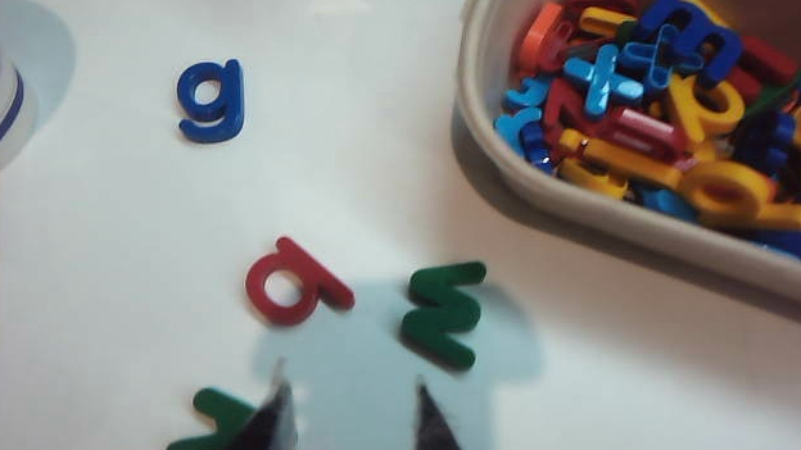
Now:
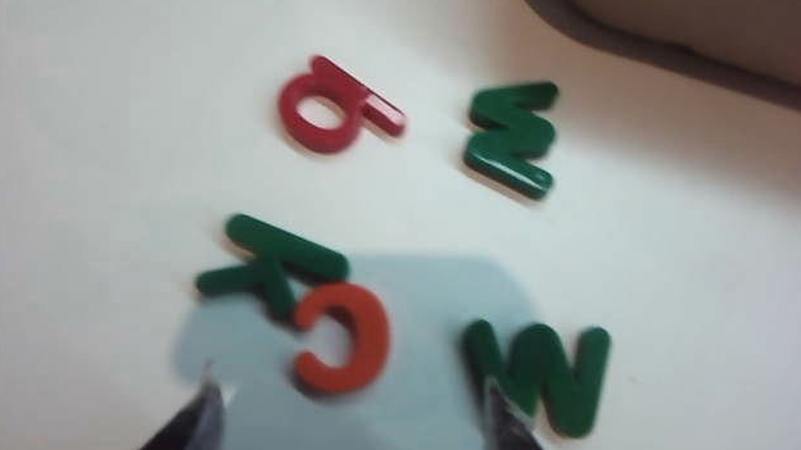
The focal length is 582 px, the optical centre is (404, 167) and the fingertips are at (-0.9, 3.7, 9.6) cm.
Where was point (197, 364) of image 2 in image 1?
out of view
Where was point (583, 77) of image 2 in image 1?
[509, 250]
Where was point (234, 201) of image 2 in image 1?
[203, 374]
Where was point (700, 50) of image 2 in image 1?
[608, 232]
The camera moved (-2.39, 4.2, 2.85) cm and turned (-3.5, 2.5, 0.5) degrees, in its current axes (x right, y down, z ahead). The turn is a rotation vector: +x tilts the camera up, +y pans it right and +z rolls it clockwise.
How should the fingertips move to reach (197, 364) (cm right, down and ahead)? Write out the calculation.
Match in image 1: out of view, so can't triangulate
Estimated depth ~ 13.2 cm
Right of the camera = (x - centre x) * depth / focal length = (197 - 404) * 13.2 / 582 = -4.7 cm
Down from the camera = (y - centre y) * depth / focal length = (364 - 167) * 13.2 / 582 = 4.5 cm
From the fingertips = (right, down, depth) - fingertips = (-4.7, 4.5, 13.2) - (-0.9, 3.7, 9.6) = (-3.8, 0.8, 3.6) cm
If I closed now, would that point be between the fingertips? no
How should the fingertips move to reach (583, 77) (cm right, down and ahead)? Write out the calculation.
Match in image 1: (509, 250)
Lens distortion: small
Without the rotation = (509, 250) rotated by (3.5, -2.5, -0.5) degrees = (483, 213)
Shift in y = 213 - 77 = 136 px
Pixels from centre = 213 - 167 = 46 px
Depth = (focal length * move down - pixels from centre * move ahead) / shift = (582 * 4.2 - 46 * 2.85) / 136 = (2444.4 - 131.1) / 136 = 2313.3 / 136 = 17.0 cm
Right of the camera = (x - centre x) * depth / focal length = (583 - 404) * 17.0 / 582 = 5.2 cm
Down from the camera = (y - centre y) * depth / focal length = (77 - 167) * 17.0 / 582 = -2.6 cm
From the fingertips = (right, down, depth) - fingertips = (5.2, -2.6, 17.0) - (-0.9, 3.7, 9.6) = (6.1, -6.3, 7.4) cm
If I closed now, would that point be between the fingertips? no
